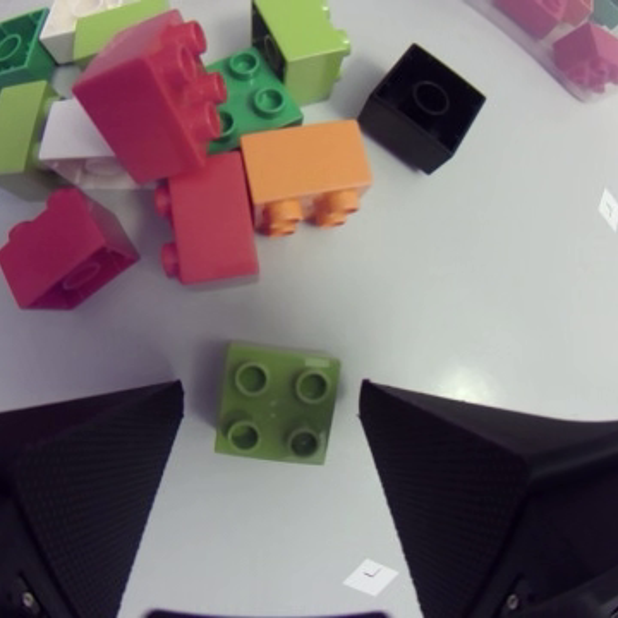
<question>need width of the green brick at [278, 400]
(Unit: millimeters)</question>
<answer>My estimate is 31 millimeters.</answer>
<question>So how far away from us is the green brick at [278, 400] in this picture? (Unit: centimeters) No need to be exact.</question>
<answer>The camera is 10 centimeters from the green brick at [278, 400].</answer>
